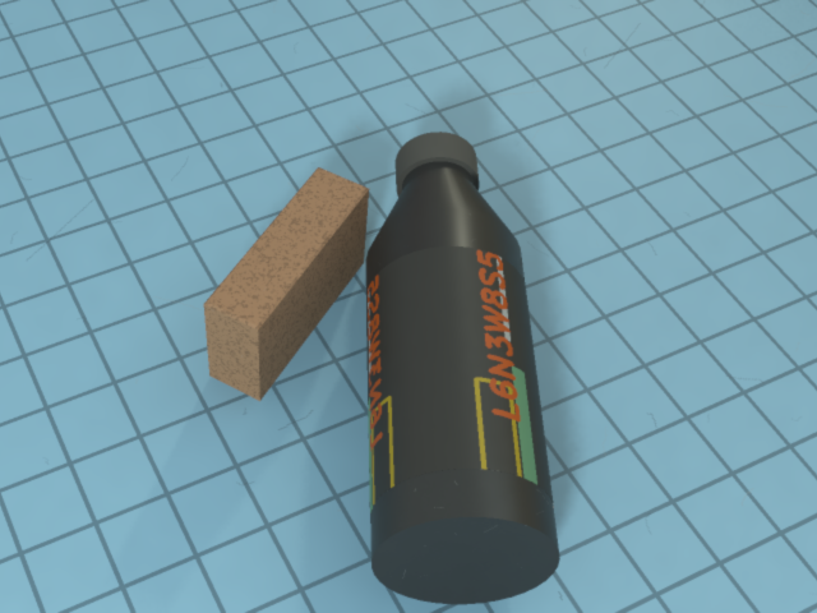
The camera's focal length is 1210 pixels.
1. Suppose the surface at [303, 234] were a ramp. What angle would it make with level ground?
Around 0 degrees
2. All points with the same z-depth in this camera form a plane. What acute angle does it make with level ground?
Around 39 degrees
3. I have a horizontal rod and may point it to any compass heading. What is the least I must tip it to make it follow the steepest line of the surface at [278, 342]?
Around 90 degrees
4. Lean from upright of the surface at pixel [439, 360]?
Around 76 degrees
